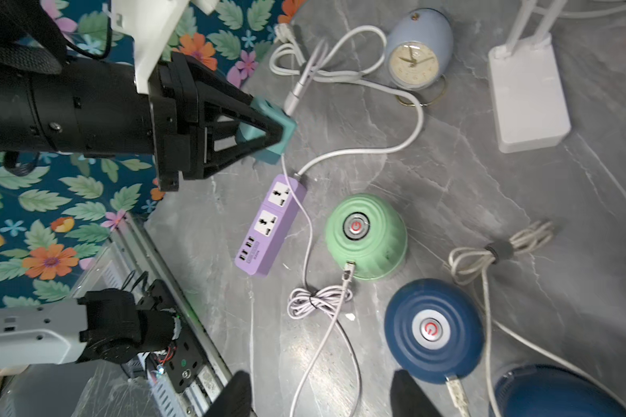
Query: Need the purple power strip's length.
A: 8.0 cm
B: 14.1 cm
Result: B
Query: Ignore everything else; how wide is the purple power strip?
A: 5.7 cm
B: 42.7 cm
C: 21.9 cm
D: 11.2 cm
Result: A
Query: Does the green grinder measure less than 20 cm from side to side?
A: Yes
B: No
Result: A
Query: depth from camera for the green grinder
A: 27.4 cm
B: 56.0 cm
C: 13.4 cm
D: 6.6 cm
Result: A
